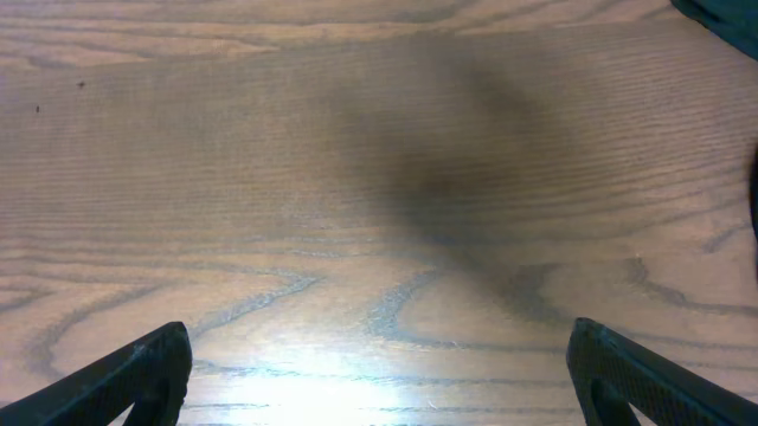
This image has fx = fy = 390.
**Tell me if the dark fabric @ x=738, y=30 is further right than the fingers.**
Yes

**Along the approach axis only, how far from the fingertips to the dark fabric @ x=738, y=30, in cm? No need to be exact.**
24 cm

